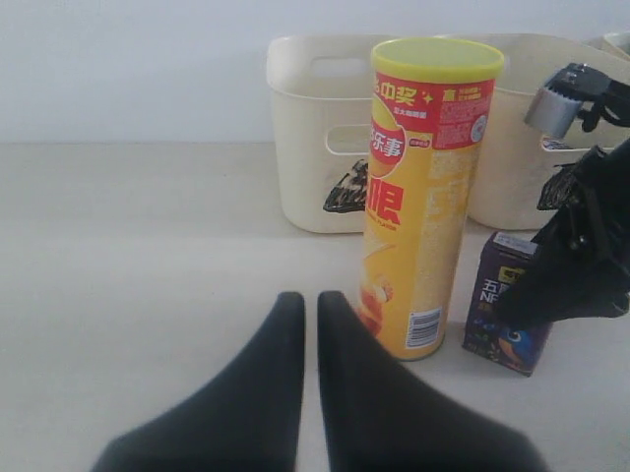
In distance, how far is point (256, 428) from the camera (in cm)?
5.9

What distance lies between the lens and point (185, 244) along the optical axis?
47.0 centimetres

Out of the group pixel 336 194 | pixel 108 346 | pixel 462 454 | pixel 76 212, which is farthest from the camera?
pixel 76 212

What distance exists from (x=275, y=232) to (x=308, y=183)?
7.1 centimetres

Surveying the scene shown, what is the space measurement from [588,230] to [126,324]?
320 millimetres

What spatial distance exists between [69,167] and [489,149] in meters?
0.50

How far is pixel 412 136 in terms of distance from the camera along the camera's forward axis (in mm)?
253

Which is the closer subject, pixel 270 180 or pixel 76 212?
pixel 76 212

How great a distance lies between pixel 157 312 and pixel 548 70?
0.52 metres

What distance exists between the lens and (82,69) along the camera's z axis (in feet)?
2.05

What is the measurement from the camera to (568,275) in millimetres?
258

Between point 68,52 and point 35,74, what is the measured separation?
0.181 ft

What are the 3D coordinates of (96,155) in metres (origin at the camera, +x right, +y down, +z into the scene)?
(-0.286, -0.077, 0.644)

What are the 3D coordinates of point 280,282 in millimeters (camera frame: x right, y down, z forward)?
(-29, 59, 420)

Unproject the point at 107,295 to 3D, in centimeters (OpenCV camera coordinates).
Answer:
(-17.1, 6.7, 40.5)

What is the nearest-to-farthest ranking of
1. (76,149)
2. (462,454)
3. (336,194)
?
(462,454) → (336,194) → (76,149)

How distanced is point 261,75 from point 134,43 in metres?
0.16

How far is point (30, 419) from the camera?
0.30m

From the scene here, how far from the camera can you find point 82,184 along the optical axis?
0.57 meters

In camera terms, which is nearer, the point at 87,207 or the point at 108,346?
the point at 108,346

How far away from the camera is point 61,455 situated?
28.4cm

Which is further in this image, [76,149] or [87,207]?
[76,149]

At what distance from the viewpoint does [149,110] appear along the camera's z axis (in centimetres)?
65.6
